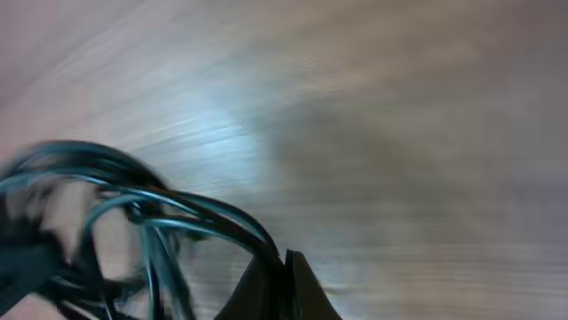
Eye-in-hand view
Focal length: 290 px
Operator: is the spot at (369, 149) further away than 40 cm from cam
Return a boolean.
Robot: false
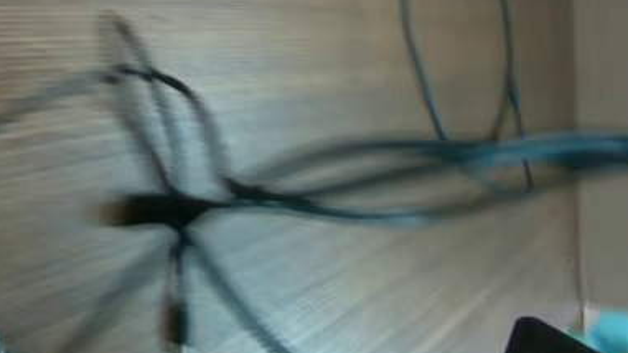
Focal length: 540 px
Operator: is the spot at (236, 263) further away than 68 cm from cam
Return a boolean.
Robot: false
